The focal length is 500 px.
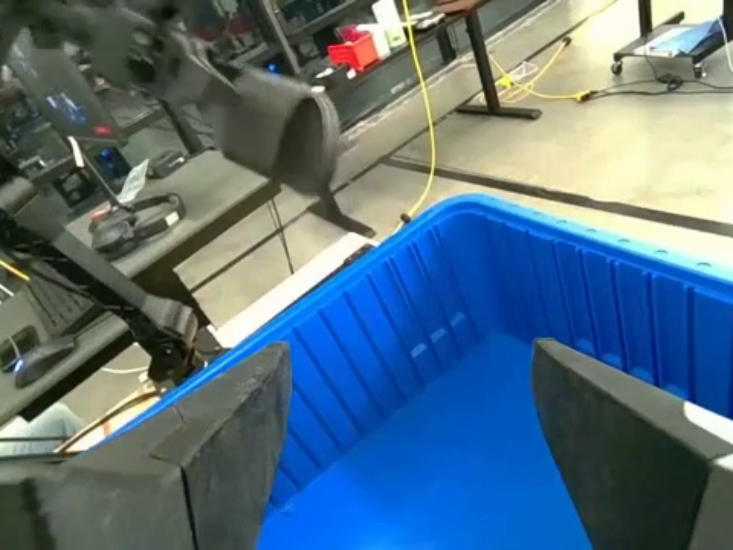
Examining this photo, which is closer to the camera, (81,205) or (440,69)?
(81,205)

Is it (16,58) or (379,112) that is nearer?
(16,58)

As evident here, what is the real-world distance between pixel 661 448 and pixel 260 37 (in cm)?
412.9

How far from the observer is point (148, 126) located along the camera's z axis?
3264mm

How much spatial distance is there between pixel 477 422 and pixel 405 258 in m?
0.201

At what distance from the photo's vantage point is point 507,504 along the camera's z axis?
0.470 m

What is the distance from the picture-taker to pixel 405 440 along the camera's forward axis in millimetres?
568

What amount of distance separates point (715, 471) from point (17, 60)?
1403mm

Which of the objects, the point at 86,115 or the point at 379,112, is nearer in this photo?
the point at 86,115

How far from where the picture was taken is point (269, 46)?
3633mm

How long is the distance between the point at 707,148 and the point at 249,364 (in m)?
2.756

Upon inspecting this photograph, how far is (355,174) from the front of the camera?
3.547 meters

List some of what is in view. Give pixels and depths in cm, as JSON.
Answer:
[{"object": "bin", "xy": [483, 405], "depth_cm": 56.5}]

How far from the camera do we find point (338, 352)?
0.528 metres

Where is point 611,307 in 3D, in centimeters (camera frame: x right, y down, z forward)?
(21.5, 2.9, 43.1)

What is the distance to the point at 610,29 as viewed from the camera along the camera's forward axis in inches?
151.10

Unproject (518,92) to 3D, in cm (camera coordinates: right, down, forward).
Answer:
(110.7, -132.9, 358.0)

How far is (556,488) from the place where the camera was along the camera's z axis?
1.529ft
